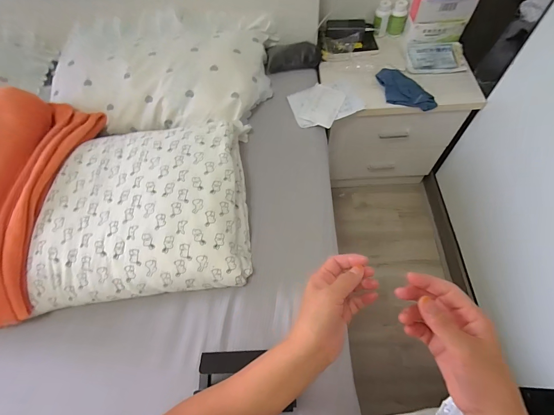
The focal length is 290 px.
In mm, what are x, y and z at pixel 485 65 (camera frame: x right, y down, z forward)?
(737, -501, 1042)

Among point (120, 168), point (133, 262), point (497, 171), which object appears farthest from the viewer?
point (497, 171)

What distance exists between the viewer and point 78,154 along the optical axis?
72.5cm

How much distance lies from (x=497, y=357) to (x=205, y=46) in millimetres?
941

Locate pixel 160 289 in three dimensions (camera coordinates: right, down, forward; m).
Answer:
(-0.240, 0.168, 0.597)

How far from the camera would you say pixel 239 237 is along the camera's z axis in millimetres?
652

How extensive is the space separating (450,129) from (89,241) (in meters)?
1.09

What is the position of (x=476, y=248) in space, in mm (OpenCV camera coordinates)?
(670, 138, 981)

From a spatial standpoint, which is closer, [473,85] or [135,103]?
[135,103]

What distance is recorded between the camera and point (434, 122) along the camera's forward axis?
0.96 metres

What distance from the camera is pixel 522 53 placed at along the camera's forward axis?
29.65 inches

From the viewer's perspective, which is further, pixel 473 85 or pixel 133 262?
pixel 473 85

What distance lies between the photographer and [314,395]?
0.55 m

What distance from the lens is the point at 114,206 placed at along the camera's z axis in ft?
2.06

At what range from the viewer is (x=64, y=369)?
644 millimetres

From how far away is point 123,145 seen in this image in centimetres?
72.0

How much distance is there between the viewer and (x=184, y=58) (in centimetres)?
83.3

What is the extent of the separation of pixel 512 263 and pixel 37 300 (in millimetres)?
1197

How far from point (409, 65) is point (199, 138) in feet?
2.40

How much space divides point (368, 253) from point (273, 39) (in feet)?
2.88

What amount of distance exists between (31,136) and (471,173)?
1.31m

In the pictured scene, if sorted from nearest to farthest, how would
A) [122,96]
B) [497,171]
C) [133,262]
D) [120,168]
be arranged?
[133,262]
[120,168]
[122,96]
[497,171]

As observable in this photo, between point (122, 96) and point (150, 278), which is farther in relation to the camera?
point (122, 96)
